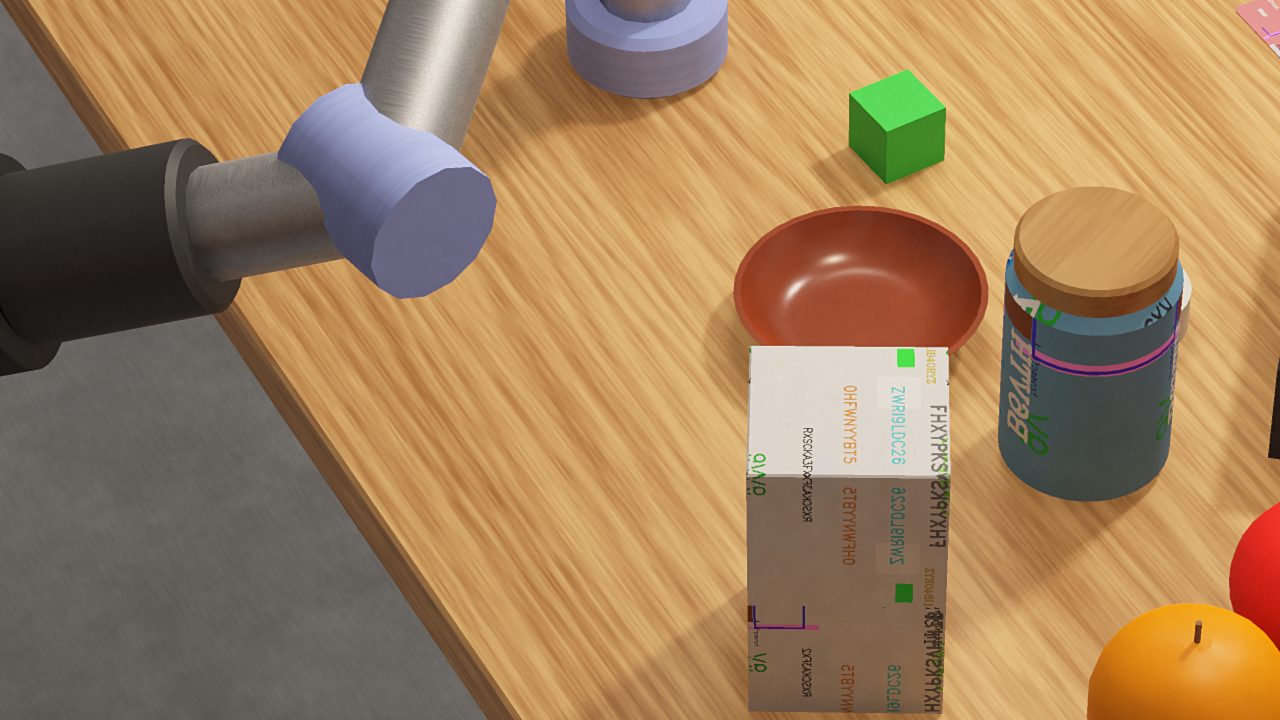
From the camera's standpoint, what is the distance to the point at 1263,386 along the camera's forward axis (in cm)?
182.1

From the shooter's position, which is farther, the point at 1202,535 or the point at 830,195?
the point at 830,195

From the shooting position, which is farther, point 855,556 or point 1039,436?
point 1039,436

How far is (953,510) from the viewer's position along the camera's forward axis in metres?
1.773

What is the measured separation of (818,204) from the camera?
1.911 meters

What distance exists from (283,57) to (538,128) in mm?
129

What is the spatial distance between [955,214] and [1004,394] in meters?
0.162

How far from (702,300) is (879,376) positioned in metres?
0.237

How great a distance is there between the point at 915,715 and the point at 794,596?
0.268 feet

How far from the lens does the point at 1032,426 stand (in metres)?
1.750

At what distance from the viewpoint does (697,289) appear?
1873 mm

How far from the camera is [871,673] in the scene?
1678 mm

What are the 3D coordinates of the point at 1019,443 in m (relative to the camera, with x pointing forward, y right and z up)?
(1.764, 0.154, -0.034)

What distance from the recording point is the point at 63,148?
3.399 metres

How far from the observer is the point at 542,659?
5.642 ft

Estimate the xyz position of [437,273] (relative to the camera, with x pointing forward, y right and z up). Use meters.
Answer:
(1.581, -0.074, 0.031)

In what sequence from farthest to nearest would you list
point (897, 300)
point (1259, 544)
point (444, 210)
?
point (897, 300), point (1259, 544), point (444, 210)
